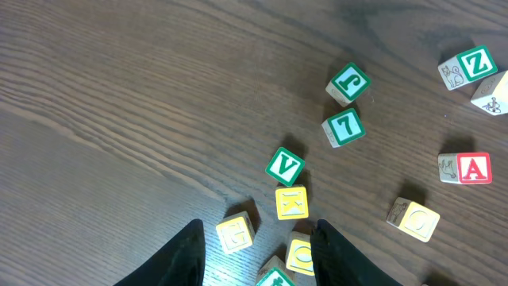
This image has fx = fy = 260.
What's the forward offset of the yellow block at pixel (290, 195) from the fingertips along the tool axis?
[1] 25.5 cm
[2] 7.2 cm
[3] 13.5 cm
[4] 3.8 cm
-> 3
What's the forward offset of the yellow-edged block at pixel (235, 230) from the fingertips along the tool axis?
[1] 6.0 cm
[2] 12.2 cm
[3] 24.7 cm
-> 2
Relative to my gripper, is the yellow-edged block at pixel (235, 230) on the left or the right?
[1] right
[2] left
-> 2
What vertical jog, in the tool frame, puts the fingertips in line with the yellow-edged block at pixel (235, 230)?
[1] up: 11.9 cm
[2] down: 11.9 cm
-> 2
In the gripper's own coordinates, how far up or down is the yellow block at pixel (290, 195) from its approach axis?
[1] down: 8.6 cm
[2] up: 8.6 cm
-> 1
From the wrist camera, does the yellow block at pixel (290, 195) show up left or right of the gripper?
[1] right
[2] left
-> 1
